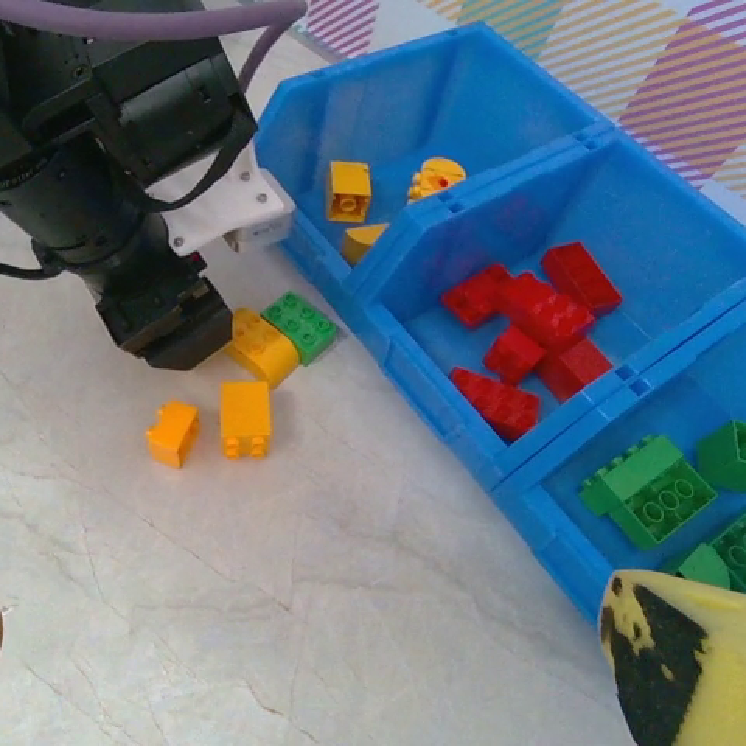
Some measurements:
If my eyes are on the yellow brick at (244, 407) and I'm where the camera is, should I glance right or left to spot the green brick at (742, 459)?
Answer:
right
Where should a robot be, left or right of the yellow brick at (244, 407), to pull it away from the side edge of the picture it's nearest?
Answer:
right
